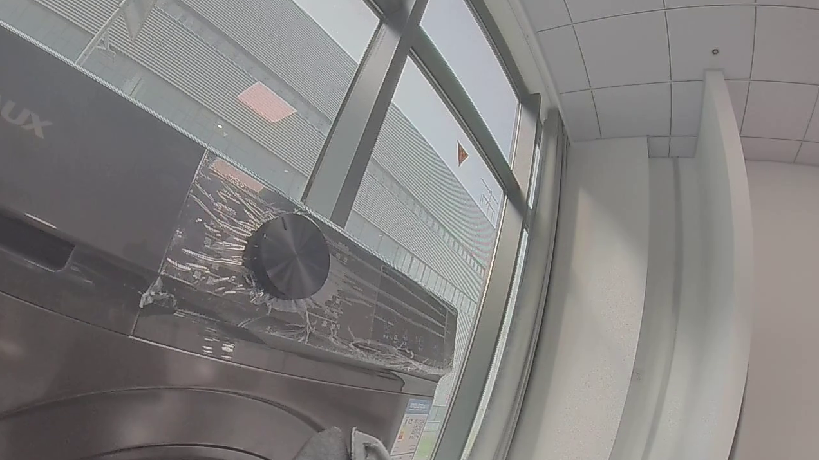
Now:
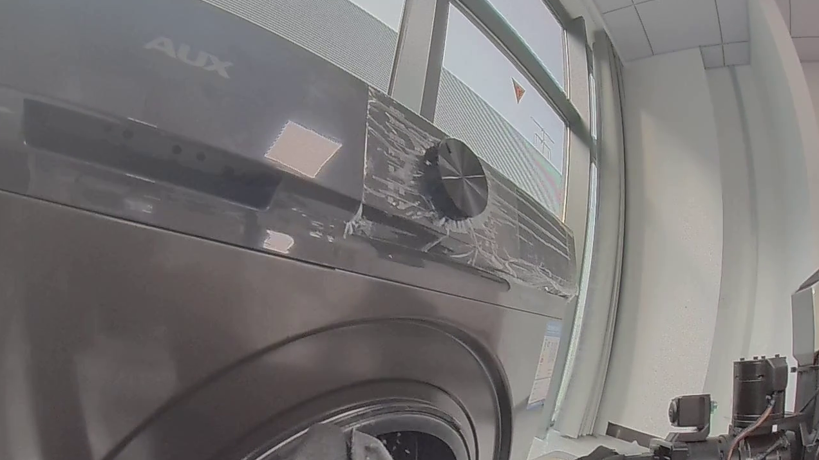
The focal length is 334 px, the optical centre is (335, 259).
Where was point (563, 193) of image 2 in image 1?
[492, 254]
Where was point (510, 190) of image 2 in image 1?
[374, 267]
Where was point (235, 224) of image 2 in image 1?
[31, 282]
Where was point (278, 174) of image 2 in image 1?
[72, 240]
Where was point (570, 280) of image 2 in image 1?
[443, 360]
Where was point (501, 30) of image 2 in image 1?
[455, 93]
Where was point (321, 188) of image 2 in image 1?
[115, 257]
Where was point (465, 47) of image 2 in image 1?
[419, 101]
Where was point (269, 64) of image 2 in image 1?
[92, 125]
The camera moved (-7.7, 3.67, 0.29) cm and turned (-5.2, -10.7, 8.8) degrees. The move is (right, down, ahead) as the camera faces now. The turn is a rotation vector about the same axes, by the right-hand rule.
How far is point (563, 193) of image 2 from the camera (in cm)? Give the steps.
In image 1: (492, 254)
Lens distortion: too large to triangulate
Depth: about 186.0 cm
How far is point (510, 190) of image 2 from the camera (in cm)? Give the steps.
In image 1: (374, 267)
Lens distortion: too large to triangulate
Depth: about 29.7 cm
